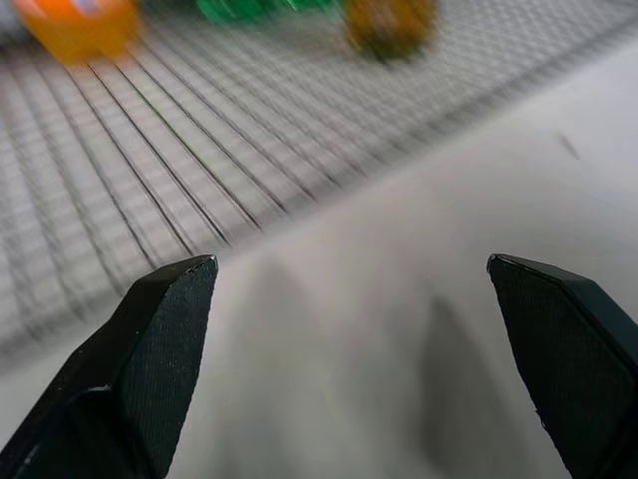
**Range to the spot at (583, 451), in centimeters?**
Estimated at 6.6cm.

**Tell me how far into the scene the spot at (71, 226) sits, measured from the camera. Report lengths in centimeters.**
Looks like 14.8cm.

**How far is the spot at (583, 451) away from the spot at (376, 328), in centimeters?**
Straight line: 5.9cm.

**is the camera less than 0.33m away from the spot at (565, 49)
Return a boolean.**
true

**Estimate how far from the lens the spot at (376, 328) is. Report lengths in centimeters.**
Looks like 11.8cm.

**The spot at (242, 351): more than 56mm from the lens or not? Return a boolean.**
true

